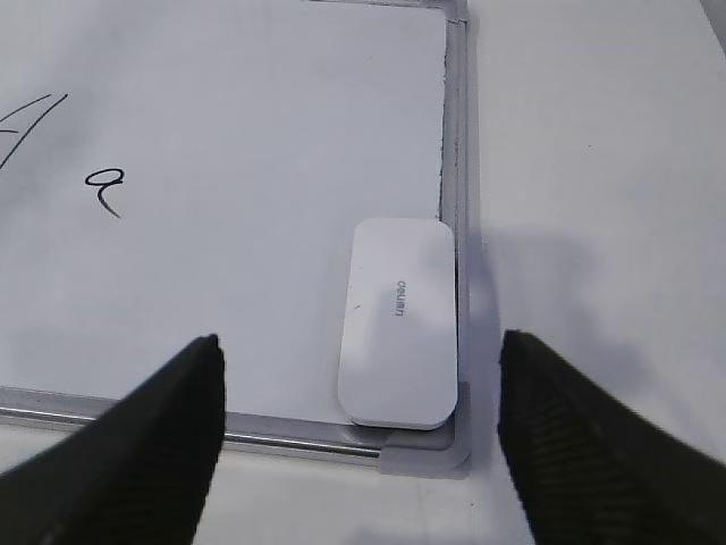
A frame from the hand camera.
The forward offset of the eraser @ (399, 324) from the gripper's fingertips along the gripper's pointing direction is 15.9 centimetres.
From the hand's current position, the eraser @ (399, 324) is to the right.
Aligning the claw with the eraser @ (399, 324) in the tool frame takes 2.4 centimetres right and 8.8 centimetres down.
